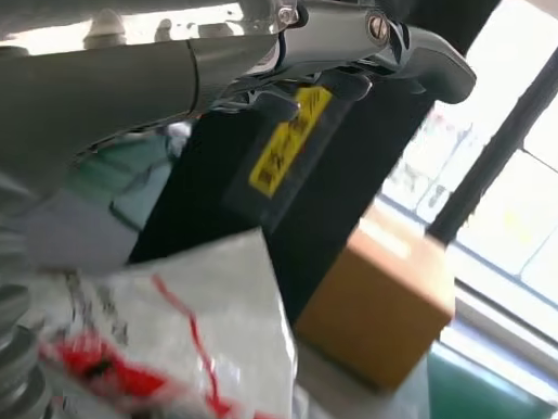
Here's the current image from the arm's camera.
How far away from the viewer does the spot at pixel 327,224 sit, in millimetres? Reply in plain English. The distance between the lens and the spot at pixel 327,224 is 301 millimetres.
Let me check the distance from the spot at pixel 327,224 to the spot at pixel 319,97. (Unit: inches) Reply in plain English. The direct distance between the spot at pixel 327,224 and the spot at pixel 319,97 works out to 3.1 inches.
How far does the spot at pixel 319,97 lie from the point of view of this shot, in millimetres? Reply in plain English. The depth of the spot at pixel 319,97 is 287 millimetres.
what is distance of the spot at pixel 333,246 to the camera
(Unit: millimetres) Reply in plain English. From the lens, the spot at pixel 333,246 is about 303 millimetres away.
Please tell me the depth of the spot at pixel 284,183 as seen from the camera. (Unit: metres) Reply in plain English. The camera is separated from the spot at pixel 284,183 by 0.304 metres.
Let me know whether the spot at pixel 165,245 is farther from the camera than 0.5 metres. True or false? false
